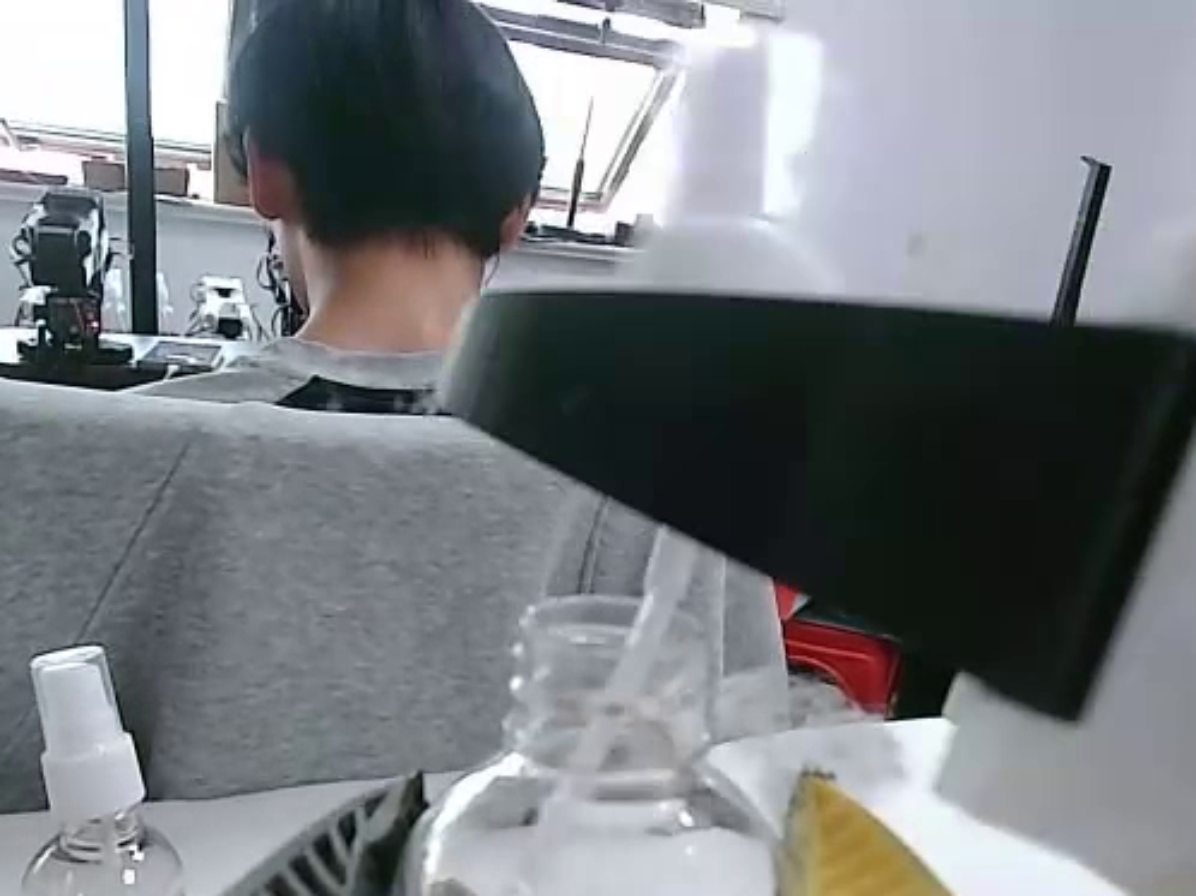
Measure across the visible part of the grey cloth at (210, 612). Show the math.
Physical size ≈ 17.7 cm
Edges: (210, 404), (210, 796)
Size in pixels = 796 - 404 = 392 px
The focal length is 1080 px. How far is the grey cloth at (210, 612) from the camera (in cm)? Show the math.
Distance from the camera = focal length * physical size / size in pixels = 1080 * 17.7 / 392 = 48.8 cm
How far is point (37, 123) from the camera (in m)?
1.892
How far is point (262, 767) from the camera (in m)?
0.503
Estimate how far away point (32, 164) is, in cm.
190.8
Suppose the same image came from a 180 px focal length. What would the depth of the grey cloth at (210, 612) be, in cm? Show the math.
Distance from the camera = focal length * physical size / size in pixels = 180 * 17.7 / 392 = 8.1 cm
